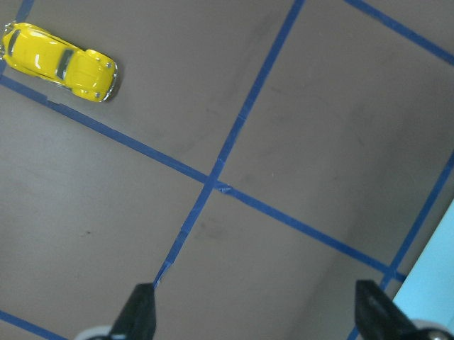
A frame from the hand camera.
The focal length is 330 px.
Q: Tell me whether the car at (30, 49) is left or right of the end effector.
A: I'd say left.
Q: How far must the jaws travel forward to reach the level of the car?
A: About 6.4 inches.
Q: I'm the arm. In my wrist camera, how far is the car above or below where I'm pointing?
A: Around 6.0 inches up, I think.
